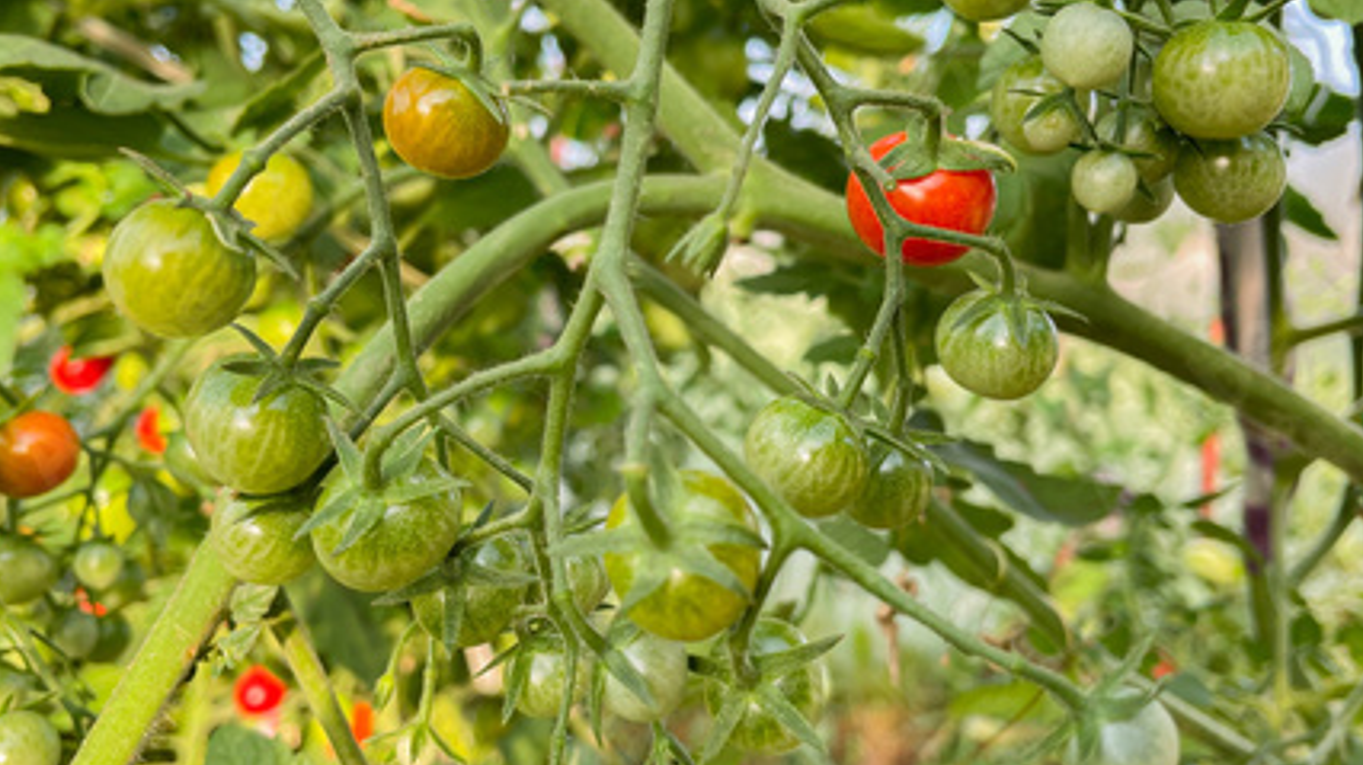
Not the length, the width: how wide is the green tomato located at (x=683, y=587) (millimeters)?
24
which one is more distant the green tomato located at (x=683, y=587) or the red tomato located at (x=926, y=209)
red tomato
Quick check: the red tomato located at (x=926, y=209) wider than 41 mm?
No.
